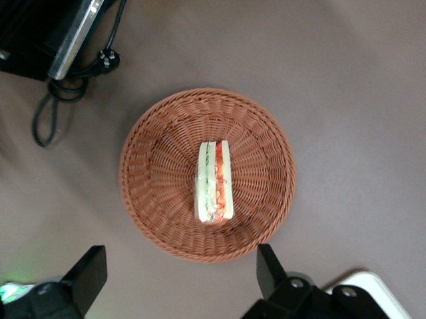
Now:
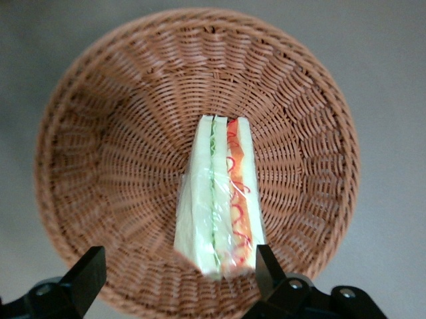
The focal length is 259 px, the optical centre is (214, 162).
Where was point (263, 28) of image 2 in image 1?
[226, 94]
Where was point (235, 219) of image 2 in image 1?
[218, 197]
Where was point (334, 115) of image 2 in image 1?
[274, 133]
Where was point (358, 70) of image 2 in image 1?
[294, 99]
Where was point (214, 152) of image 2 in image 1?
[208, 164]
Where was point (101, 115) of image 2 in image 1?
[147, 151]
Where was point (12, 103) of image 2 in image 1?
[99, 150]
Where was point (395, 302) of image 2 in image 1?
[345, 241]
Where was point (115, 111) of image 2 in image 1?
[154, 146]
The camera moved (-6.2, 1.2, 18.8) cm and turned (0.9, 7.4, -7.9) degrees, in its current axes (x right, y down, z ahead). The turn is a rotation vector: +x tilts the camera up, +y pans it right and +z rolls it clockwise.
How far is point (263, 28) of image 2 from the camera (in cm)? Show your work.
Same point in image 1: (226, 94)
Lens distortion: small
With the camera's turn undone = (226, 94) rotated by (-0.9, -7.4, 7.9) degrees = (202, 98)
Disparity in y = 98 − 28 = 70 px
Pixels from centre = 98 − 162 = -64 px
Depth = (focal length × move down − pixels from centre × move ahead) / disparity = (259 × 1.2 − (-64) × 18.8) / 70 = (310.8 − (-1203.2)) / 70 = 1514 / 70 = 21.6 cm
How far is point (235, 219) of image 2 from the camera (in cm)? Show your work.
Same point in image 1: (218, 197)
Lens distortion: small
With the camera's turn undone = (218, 197) rotated by (-0.9, -7.4, 7.9) degrees = (179, 199)
Disparity in x = 179 − 235 = -56 px
Pixels from centre = 179 − 214 = -35 px
Depth = (focal length × move right − pixels from centre × move ahead) / disparity = (259 × (-6.2) − (-35) × 18.8) / (-56) = (-1605.8 − (-658)) / (-56) = -947.8 / (-56) = 16.9 cm
